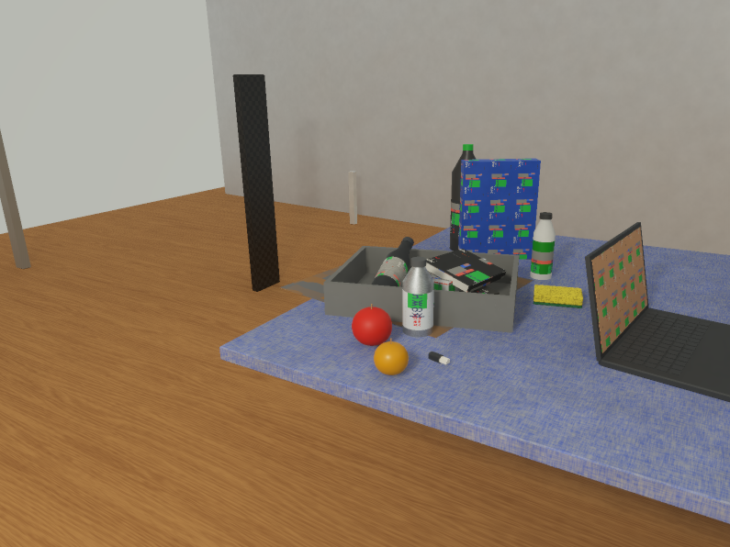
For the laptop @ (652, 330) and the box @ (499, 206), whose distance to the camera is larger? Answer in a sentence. Of the laptop @ (652, 330) and the box @ (499, 206), the more remote from the camera is the box.
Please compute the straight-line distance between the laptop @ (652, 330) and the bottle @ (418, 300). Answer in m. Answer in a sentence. The estimated distance from the bottle @ (418, 300) to the laptop @ (652, 330) is 0.46 metres.
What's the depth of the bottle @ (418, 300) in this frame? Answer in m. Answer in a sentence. The distance between the lens and the bottle @ (418, 300) is 1.08 metres.
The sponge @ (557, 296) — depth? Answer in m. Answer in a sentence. The camera sees the sponge @ (557, 296) at a depth of 1.23 metres.
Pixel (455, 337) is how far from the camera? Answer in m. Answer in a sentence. From where the picture was taken, pixel (455, 337) is about 1.10 metres away.
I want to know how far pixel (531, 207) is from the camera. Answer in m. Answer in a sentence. The photo places pixel (531, 207) at a depth of 1.53 metres.
